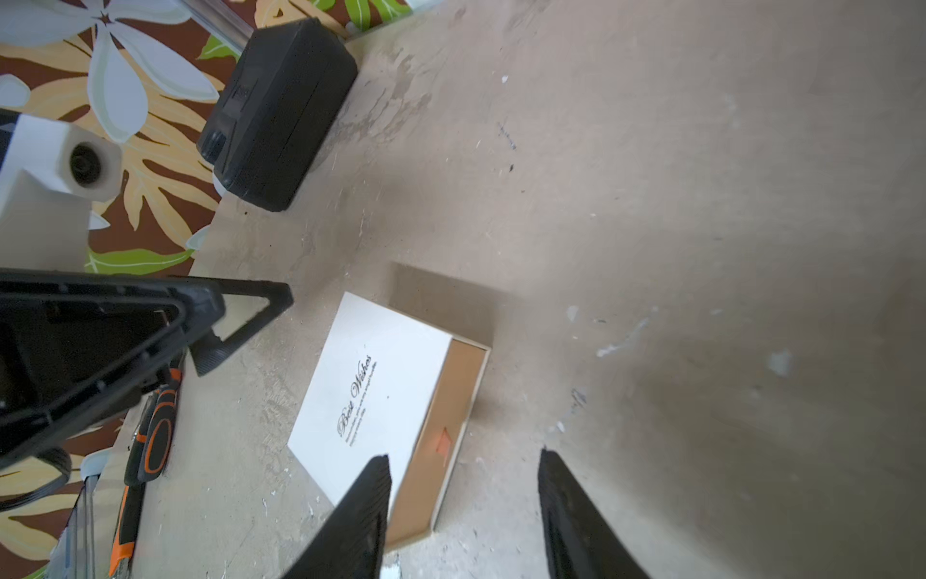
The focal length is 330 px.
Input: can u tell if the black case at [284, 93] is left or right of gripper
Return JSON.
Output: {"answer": "left"}
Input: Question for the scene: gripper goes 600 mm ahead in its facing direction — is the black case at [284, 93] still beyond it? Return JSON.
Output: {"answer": false}
